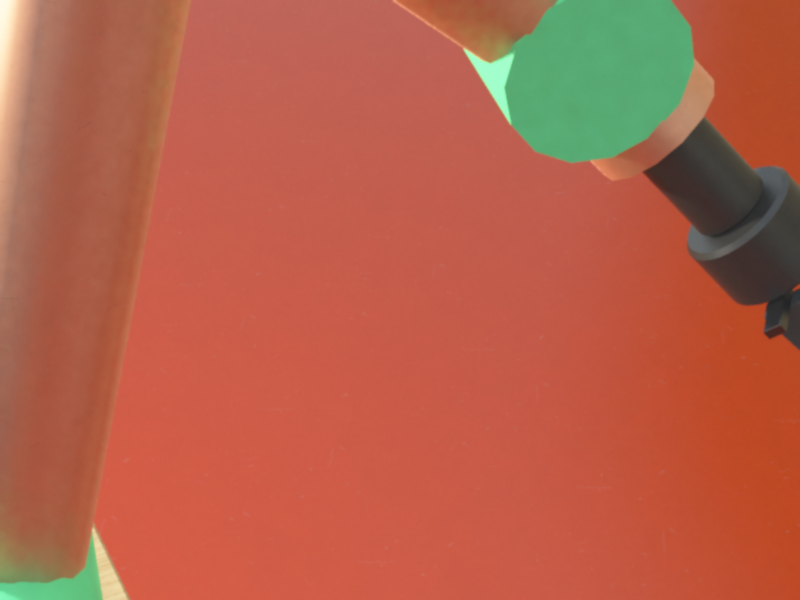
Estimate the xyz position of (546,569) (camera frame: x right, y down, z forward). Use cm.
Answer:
(18.3, 33.8, 199.7)

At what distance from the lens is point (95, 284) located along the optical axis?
2.068 feet

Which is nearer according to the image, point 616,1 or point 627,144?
point 616,1

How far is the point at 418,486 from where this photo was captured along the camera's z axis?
2.111 m

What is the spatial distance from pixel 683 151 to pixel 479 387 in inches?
60.19

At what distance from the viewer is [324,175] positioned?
8.914 feet

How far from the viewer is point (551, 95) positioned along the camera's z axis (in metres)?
0.714

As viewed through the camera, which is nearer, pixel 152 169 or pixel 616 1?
pixel 152 169

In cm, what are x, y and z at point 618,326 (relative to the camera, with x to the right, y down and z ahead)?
(32.9, 4.0, 240.1)

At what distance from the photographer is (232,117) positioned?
2864mm

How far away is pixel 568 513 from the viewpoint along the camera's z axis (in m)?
2.077

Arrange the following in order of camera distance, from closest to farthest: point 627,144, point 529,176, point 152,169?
point 152,169 → point 627,144 → point 529,176

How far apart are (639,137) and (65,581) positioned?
0.334m

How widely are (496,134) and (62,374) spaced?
2.235 meters

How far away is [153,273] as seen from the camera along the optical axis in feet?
8.127

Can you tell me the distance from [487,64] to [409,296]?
172.4 cm

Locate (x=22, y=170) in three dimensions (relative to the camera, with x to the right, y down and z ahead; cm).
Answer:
(-14.2, -4.9, 59.9)

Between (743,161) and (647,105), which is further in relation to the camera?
(743,161)

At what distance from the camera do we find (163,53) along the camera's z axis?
58.7cm

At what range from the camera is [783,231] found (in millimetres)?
772

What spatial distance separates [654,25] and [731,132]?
2223 millimetres

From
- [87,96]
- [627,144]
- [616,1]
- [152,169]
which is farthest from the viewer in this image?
[627,144]

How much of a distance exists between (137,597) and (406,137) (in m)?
1.146
